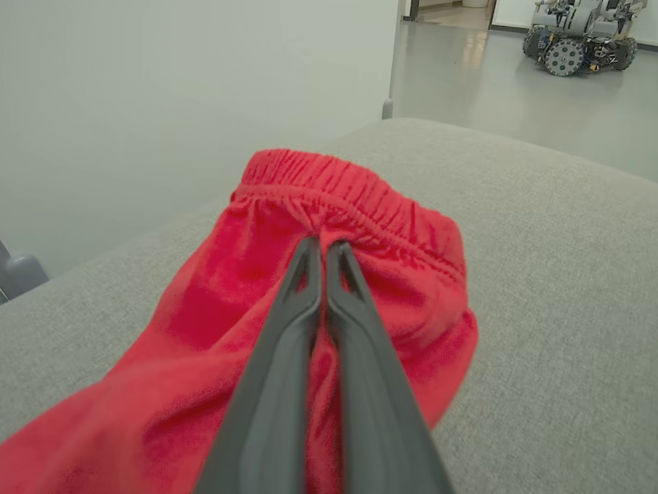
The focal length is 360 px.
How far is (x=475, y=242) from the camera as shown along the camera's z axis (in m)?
0.32

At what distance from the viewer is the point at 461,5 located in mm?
4212

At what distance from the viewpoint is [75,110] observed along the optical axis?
18.22 inches

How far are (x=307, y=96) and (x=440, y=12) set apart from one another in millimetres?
4662

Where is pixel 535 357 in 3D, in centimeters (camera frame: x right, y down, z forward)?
(12.9, 6.9, 23.0)

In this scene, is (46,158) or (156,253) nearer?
(156,253)

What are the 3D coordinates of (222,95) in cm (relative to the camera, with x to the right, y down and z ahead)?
(-19.3, -27.6, 62.5)

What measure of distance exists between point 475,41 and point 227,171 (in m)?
3.91

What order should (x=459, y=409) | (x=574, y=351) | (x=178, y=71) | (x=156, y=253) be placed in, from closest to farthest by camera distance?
(x=459, y=409) < (x=574, y=351) < (x=156, y=253) < (x=178, y=71)

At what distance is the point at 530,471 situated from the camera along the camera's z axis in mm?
181

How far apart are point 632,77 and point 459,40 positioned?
1.60 m

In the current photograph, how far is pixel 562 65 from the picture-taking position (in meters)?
2.69

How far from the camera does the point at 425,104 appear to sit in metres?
2.28

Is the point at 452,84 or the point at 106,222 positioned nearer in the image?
the point at 106,222

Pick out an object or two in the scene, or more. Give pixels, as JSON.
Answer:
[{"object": "gathered elastic waistband", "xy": [348, 198]}]

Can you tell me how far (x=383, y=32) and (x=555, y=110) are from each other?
1.88 meters

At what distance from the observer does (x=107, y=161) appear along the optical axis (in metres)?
0.53

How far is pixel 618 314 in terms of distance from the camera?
26.1 centimetres
